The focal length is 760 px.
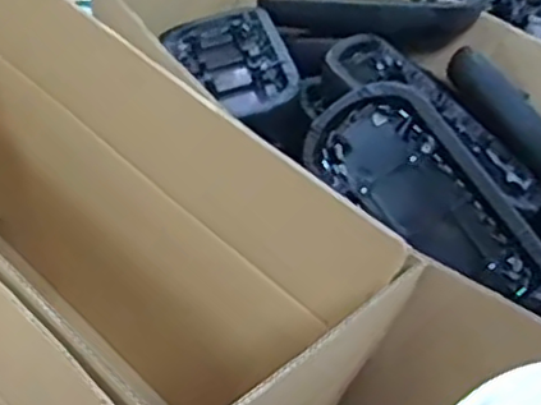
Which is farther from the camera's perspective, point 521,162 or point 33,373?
point 521,162

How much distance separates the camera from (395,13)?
3.289 feet

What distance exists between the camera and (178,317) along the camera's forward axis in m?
1.027

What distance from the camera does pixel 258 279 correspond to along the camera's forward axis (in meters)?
0.854

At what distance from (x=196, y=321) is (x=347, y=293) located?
0.303 m

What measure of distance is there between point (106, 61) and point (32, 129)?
0.793 ft

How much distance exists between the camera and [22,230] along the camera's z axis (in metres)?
1.200

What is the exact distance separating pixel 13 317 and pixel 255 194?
0.310 m

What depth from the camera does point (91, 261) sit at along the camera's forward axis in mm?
1106

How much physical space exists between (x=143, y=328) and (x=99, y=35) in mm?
439

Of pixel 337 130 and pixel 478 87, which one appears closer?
pixel 337 130

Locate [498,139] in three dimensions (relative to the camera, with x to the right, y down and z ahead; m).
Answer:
(0.248, -0.068, 0.950)

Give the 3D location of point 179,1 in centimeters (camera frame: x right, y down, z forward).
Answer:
(-14.3, -30.9, 119.7)

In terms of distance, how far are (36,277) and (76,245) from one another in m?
0.182

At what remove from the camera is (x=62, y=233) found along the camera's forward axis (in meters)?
1.126

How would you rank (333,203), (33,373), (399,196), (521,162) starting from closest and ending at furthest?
1. (33,373)
2. (333,203)
3. (399,196)
4. (521,162)

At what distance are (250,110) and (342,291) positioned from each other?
0.852 feet

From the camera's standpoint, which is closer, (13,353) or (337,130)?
(13,353)

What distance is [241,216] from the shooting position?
831 millimetres

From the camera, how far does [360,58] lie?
971 millimetres

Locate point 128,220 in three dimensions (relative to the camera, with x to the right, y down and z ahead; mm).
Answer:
(-190, 23, 1009)

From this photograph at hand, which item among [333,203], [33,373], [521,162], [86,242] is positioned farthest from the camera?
[86,242]

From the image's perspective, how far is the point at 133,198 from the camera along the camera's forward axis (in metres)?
0.975
